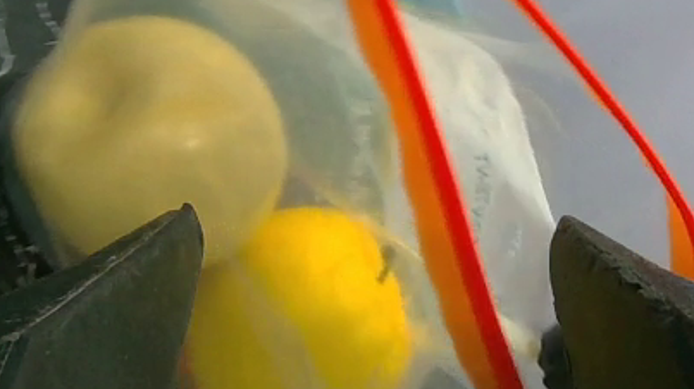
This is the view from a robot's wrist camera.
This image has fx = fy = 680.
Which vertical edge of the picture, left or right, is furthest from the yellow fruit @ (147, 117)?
right
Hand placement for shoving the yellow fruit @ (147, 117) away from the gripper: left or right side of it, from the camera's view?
right
